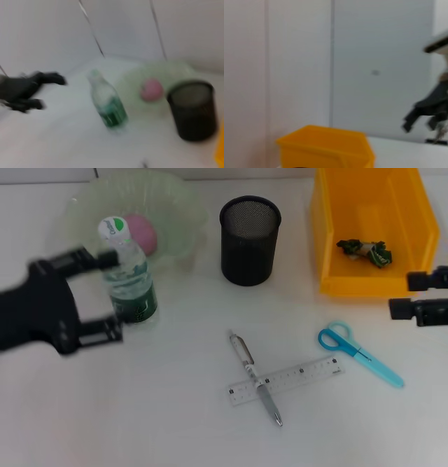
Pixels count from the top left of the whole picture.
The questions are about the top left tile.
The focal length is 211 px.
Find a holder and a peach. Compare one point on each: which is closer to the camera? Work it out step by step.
Holder: pixel (194, 109), depth: about 37.8 cm
Peach: pixel (152, 89), depth: about 54.3 cm
Comparison: 37.8 < 54.3
Closer: holder
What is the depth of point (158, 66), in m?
0.627
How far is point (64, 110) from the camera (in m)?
0.636
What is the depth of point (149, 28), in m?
0.668
